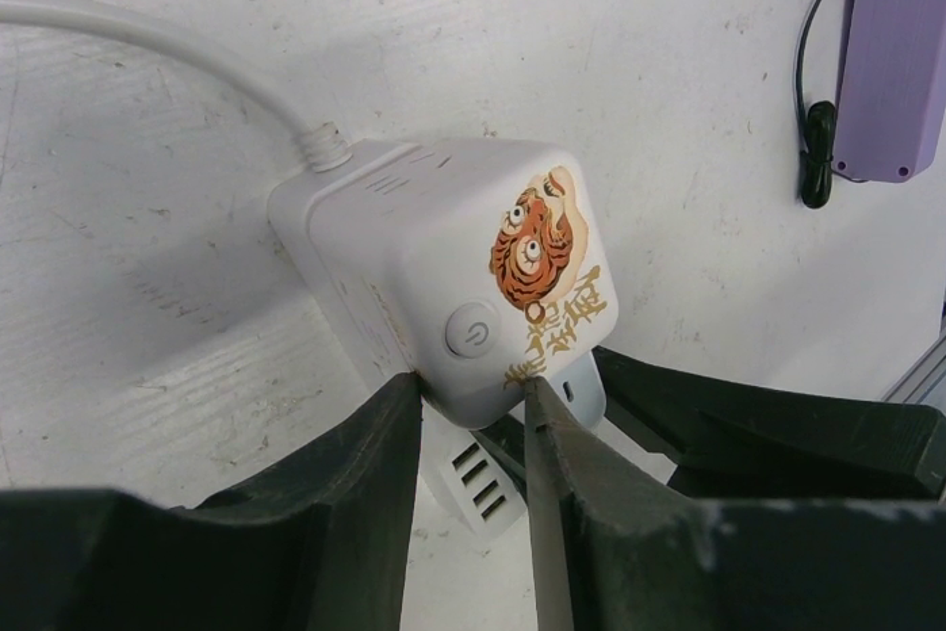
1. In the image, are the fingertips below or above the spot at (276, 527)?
Above
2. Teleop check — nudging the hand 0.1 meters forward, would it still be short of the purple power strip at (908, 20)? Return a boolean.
True
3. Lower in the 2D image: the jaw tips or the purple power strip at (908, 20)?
The jaw tips
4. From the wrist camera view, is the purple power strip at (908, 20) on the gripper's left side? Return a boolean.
False
